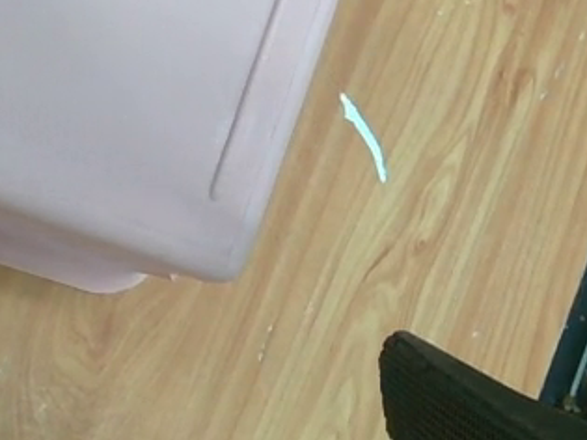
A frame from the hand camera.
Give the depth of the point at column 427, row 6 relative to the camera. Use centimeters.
29.4
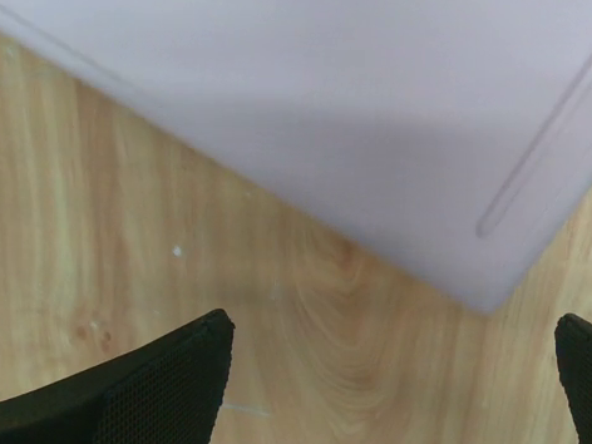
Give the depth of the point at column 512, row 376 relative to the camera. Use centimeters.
19.5
